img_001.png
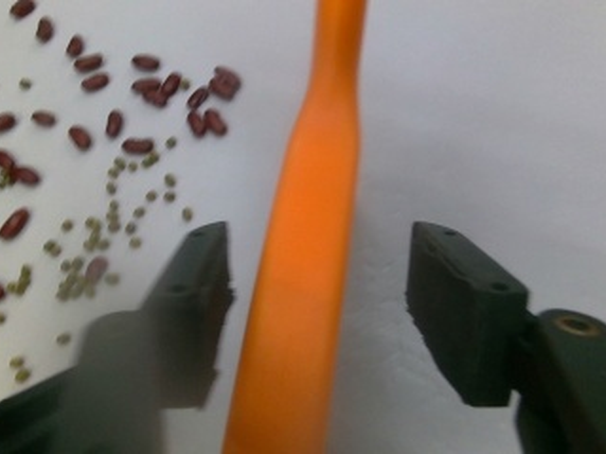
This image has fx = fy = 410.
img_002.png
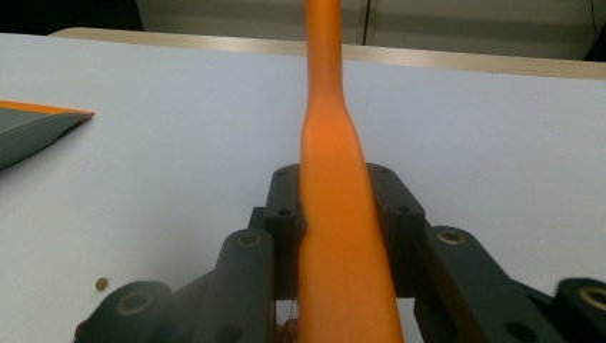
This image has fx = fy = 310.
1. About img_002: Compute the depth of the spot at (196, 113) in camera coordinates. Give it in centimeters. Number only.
25.2
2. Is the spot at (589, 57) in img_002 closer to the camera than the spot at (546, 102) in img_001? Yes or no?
no
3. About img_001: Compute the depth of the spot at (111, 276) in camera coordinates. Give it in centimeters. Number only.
17.2
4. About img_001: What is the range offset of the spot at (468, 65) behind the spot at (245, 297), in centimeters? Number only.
4.6
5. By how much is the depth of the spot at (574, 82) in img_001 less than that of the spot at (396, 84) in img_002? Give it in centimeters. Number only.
8.0
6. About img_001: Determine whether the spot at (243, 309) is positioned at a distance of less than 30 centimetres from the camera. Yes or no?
yes
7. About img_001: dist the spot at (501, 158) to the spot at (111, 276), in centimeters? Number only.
18.1
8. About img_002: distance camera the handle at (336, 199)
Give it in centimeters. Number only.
8.2
